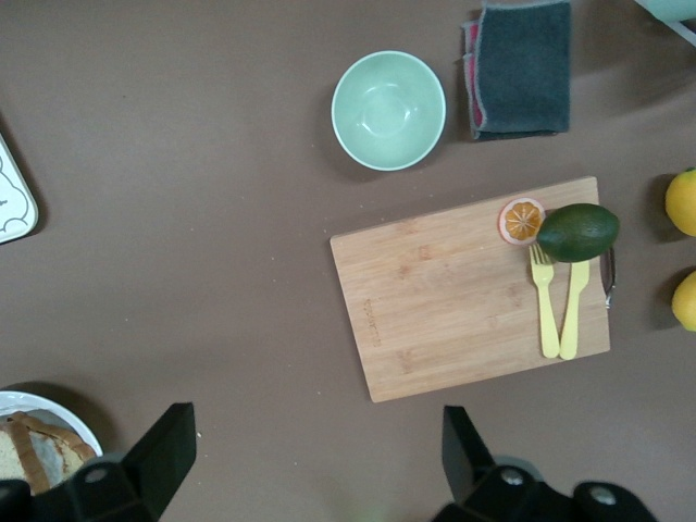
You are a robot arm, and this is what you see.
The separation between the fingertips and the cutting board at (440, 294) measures 0.396 m.
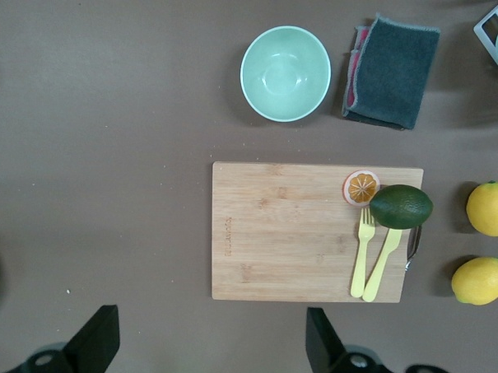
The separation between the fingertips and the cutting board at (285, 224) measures 0.366 m.
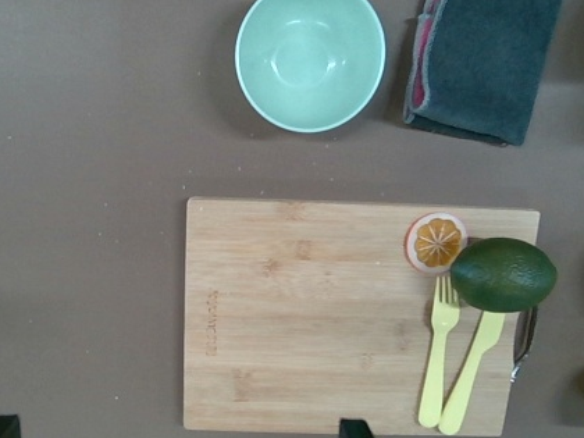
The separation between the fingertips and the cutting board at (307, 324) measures 0.374 m.
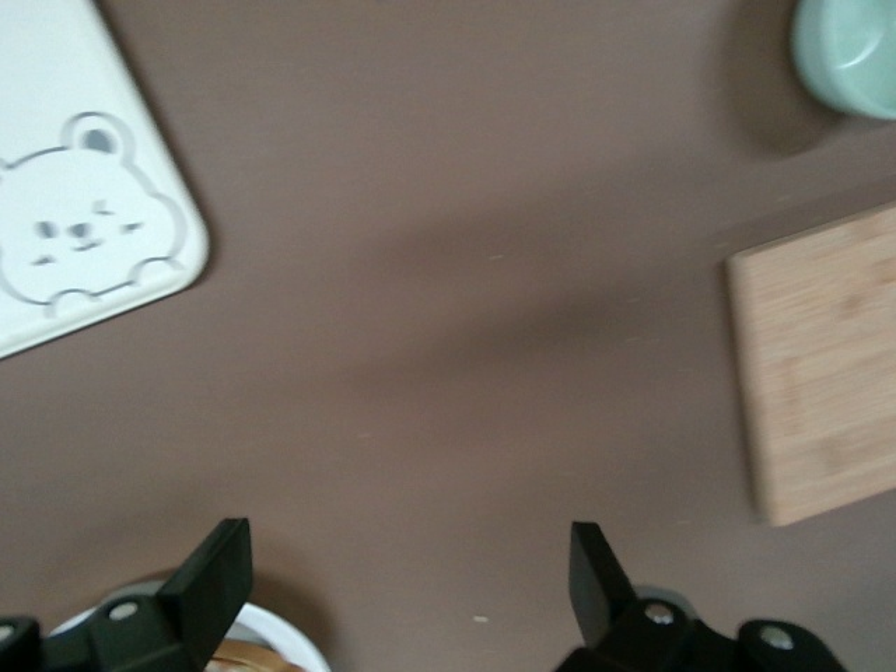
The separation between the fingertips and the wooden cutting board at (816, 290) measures 0.377 m.
